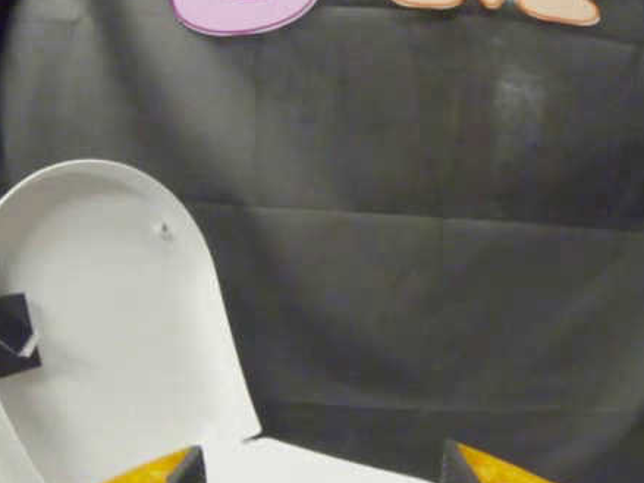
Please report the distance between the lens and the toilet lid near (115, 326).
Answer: 48.5 centimeters
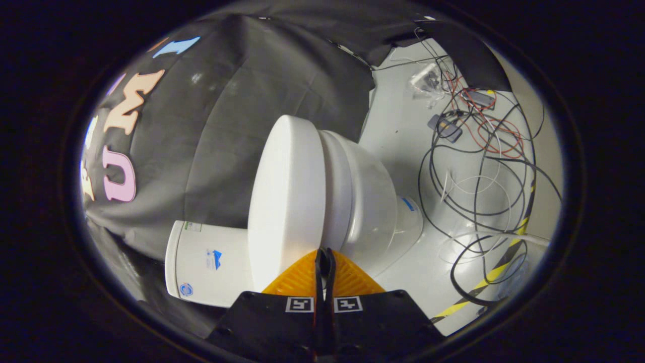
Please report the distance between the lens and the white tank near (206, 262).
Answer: 31.8 centimeters
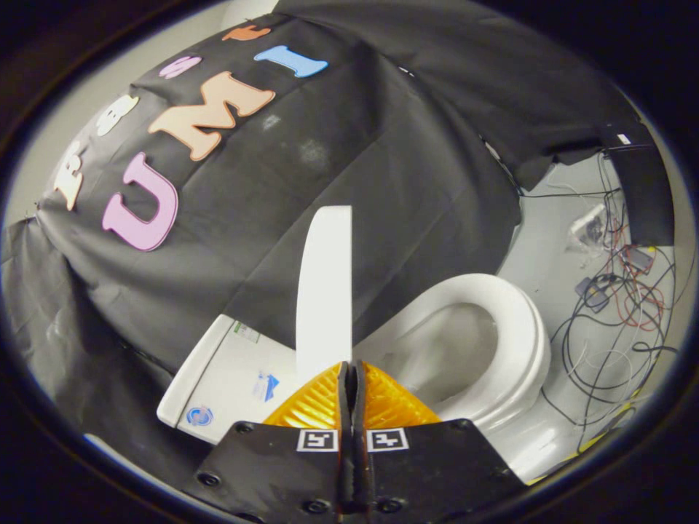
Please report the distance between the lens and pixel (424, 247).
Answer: 74.4 centimeters
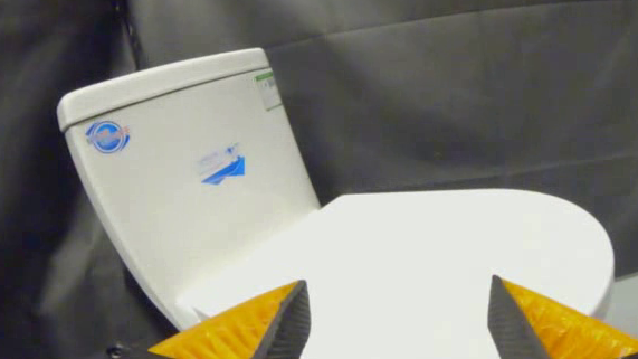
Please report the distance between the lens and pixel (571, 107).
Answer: 56.2 centimeters
